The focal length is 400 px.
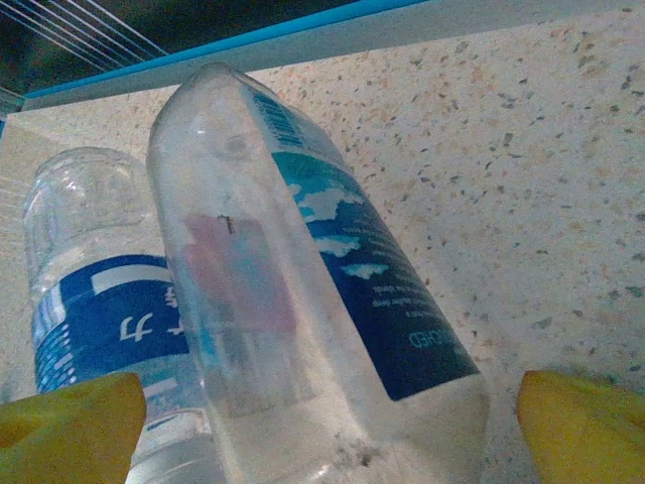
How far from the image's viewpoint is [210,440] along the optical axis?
11.7cm

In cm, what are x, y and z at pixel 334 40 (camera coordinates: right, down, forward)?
(0.4, -8.9, 17.1)

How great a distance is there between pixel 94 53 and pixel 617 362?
39.4 cm

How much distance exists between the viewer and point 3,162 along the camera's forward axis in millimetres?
483

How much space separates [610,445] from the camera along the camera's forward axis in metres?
0.065

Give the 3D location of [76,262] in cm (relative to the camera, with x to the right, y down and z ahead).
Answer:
(-8.8, 0.6, 13.8)

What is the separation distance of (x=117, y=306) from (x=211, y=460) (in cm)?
5.6

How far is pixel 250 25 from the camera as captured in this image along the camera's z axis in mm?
220

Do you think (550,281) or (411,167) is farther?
(411,167)

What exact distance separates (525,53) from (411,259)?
0.070m

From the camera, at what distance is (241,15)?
0.217 meters

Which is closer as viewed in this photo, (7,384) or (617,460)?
(617,460)

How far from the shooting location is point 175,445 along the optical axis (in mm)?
114

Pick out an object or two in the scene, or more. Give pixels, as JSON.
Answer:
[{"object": "blue-labelled bottle", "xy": [302, 272]}]

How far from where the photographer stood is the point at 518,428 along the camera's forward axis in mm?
97

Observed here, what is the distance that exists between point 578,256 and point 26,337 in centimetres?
38.1

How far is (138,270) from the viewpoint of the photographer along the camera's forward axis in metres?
0.138

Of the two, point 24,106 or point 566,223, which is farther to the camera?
point 24,106
